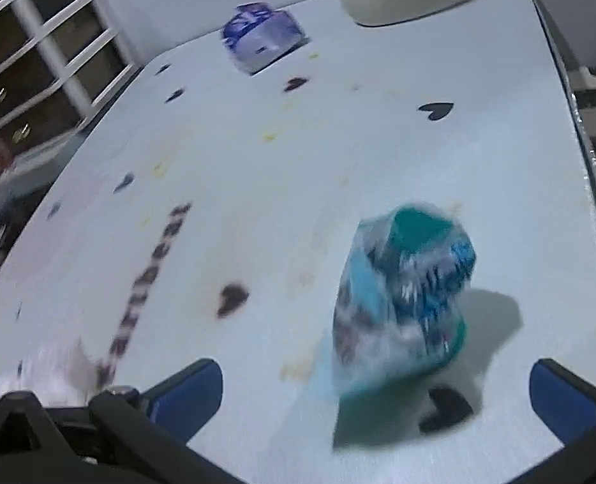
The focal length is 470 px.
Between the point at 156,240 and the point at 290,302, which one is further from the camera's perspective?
the point at 156,240

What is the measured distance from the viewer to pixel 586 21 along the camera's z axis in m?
0.612

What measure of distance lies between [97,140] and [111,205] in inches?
9.87

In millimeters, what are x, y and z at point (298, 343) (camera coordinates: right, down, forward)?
(0, 61, 283)

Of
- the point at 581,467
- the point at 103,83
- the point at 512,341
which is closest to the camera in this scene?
the point at 581,467

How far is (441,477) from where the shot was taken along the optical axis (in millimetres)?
194

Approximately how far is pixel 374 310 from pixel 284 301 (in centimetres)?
12.8

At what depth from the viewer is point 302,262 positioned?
0.328 m

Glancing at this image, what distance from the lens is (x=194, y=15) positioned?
0.821m

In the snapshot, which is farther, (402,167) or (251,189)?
(251,189)

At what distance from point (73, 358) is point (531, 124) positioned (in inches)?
15.24

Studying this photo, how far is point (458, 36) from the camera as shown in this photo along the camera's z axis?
0.455 meters

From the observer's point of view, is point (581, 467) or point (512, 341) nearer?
point (581, 467)

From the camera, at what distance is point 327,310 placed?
0.291 meters

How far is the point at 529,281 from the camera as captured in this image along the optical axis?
23.9 cm

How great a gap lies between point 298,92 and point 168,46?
0.519 meters

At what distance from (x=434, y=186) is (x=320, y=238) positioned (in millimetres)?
88

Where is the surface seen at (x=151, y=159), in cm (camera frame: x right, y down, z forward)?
(-18.2, -10.0, 55.9)

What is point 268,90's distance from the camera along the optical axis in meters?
0.541

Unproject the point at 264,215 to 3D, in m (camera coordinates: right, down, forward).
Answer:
(-0.027, -0.021, 0.383)

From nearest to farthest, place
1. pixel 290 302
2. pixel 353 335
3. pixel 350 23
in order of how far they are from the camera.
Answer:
pixel 353 335
pixel 290 302
pixel 350 23

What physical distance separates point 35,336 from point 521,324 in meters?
0.443

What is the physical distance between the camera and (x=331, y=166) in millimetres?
387
